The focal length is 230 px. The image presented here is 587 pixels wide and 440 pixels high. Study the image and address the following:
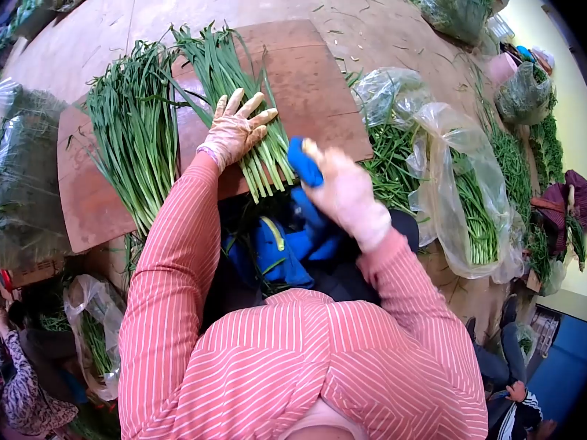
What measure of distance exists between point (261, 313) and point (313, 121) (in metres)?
0.382

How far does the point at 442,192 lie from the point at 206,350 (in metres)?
0.760

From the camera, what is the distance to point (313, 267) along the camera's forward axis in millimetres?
533

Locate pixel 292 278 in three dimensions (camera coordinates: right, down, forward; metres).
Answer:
(-0.002, 0.142, 0.536)

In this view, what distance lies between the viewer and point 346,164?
309mm

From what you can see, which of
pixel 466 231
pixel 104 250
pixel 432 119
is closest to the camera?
pixel 432 119

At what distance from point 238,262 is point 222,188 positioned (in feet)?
0.681

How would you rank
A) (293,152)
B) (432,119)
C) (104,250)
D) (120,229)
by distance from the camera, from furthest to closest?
(104,250)
(432,119)
(120,229)
(293,152)

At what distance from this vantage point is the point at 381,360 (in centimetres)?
17.3

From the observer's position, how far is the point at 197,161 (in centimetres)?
33.5

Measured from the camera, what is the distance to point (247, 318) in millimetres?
234

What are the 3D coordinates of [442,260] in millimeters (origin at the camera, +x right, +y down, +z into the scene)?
(712, 186, 890)

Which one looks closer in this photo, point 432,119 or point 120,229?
point 120,229

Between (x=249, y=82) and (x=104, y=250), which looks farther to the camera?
(x=104, y=250)

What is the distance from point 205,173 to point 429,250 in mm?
971

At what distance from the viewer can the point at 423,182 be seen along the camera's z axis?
2.001 ft

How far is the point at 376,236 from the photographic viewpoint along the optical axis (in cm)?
28.0

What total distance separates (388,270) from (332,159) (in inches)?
6.86

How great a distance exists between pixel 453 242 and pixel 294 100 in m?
0.674

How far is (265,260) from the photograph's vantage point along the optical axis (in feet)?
1.742

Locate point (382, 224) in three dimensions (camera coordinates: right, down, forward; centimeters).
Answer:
(11.9, 0.5, 28.3)

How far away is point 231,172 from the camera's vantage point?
1.390 feet

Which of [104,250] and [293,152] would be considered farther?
[104,250]
